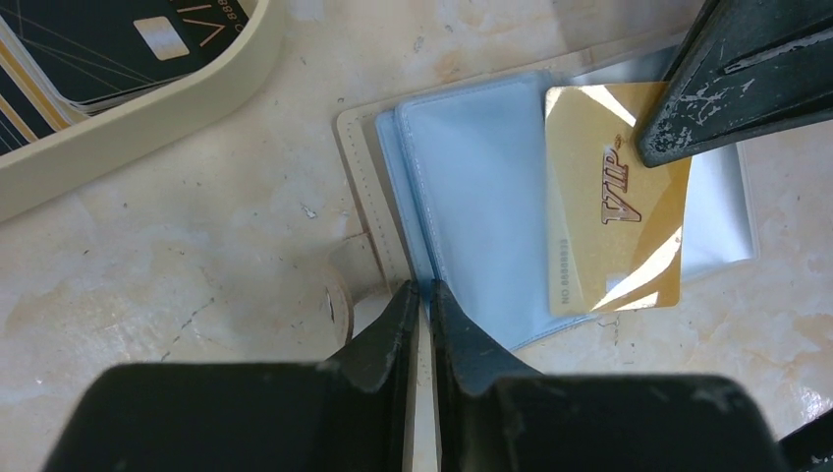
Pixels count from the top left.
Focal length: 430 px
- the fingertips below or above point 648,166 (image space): below
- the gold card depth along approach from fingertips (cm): 3.2
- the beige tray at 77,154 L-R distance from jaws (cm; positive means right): -8.3
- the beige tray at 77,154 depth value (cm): 10.1
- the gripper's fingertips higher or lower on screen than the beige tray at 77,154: lower
